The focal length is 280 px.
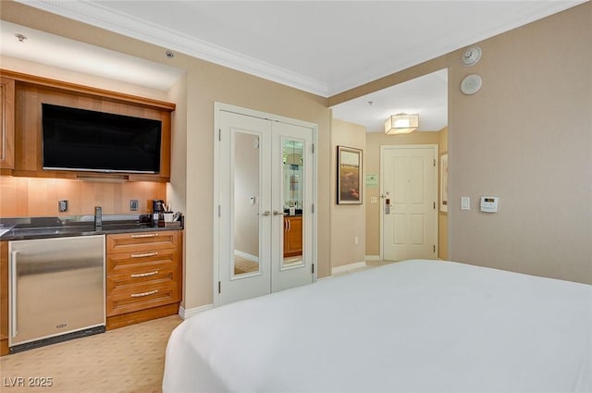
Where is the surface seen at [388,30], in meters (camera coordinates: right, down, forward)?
(0.84, -1.51, 2.58)

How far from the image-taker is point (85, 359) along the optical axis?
6.82ft

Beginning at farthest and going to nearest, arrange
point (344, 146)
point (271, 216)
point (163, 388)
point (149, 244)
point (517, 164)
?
point (344, 146) > point (271, 216) > point (149, 244) > point (517, 164) > point (163, 388)

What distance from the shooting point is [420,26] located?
2504 mm

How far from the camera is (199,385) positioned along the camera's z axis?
0.83m

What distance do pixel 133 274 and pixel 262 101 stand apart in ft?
7.46

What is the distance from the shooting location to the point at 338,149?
4.72 metres

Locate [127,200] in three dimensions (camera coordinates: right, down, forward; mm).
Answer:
(-1879, 41, 3143)

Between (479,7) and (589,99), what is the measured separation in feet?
3.44

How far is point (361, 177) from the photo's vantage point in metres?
5.04

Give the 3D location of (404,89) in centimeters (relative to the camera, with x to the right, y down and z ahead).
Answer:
(127, -125, 330)

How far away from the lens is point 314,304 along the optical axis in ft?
3.66

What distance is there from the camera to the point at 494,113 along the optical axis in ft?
7.83

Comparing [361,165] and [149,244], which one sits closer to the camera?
[149,244]

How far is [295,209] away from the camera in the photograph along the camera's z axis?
3693 mm

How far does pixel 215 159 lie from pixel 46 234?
1515 mm

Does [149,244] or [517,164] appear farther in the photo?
[149,244]

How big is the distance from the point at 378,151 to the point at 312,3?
3607 millimetres

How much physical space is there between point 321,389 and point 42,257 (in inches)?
102

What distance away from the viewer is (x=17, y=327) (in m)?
2.12

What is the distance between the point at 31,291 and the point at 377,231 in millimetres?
4832

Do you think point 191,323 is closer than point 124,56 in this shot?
Yes

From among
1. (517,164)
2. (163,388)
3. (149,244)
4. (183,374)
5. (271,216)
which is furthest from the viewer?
(271,216)
